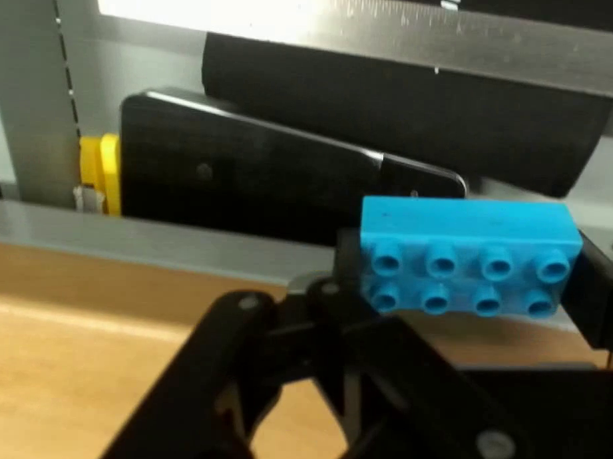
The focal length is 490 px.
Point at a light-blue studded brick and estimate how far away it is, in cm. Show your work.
Position in the image: (460, 255)
Edges: (362, 253), (574, 261)
Size in pixels = sqrt((574 - 362)**2 + (261 - 253)**2) = 212 px
Real size ~ 6.5 cm
Depth = focal length * real size / size in pixels = 490 * 6.5 / 212 = 15.0 cm
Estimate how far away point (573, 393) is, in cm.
8.9
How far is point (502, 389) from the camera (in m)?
0.089
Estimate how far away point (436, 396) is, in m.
0.076
